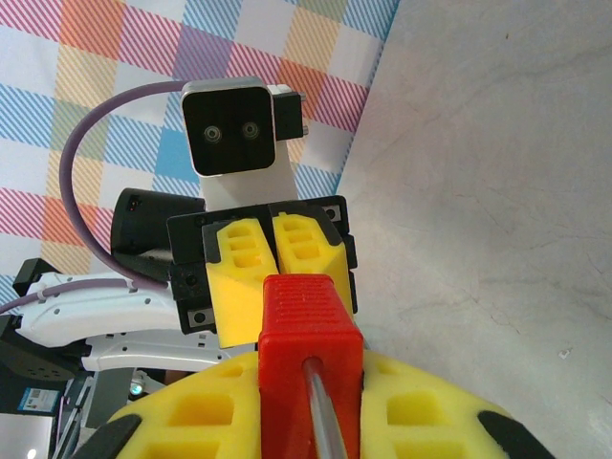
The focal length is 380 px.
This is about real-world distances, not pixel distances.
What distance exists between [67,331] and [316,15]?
61.5 centimetres

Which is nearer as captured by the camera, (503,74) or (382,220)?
(503,74)

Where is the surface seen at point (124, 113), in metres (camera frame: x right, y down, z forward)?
(-0.308, -0.205, 0.650)

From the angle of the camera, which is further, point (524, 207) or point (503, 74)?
point (503, 74)

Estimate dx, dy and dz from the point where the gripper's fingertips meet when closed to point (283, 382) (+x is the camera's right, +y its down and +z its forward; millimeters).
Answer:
(-5, -5, -19)

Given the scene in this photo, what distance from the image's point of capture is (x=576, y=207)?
27.0 centimetres

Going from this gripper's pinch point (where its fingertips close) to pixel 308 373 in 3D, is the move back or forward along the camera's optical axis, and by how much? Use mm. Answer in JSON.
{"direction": "back", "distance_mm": 22}

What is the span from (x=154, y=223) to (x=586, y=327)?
0.973 feet

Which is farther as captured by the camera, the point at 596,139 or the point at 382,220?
the point at 382,220

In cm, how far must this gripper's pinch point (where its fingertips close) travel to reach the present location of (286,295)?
2.0

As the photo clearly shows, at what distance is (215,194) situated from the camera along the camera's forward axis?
0.656 ft

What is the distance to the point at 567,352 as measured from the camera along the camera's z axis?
25.4 centimetres

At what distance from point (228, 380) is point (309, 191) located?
0.706 metres

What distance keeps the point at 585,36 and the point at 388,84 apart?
0.335 metres

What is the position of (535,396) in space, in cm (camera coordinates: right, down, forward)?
(17.0, 12.0, 27.0)

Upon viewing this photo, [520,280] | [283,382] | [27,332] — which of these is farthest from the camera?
[27,332]

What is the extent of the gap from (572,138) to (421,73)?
0.277 metres

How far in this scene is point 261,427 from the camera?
7.4 cm

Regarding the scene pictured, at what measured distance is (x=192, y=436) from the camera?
0.192ft

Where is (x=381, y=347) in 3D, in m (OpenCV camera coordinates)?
(0.100, 0.147, 0.473)

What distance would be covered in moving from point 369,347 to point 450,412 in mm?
456

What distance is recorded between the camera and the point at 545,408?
0.261m

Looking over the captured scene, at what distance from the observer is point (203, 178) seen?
0.196 m

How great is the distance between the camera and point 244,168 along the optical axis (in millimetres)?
192

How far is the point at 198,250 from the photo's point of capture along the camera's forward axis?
187mm

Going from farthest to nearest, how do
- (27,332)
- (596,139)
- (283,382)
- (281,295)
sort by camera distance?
(27,332) → (596,139) → (281,295) → (283,382)

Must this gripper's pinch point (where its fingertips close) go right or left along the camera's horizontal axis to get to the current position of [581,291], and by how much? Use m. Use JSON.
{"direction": "right", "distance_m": 0.190}
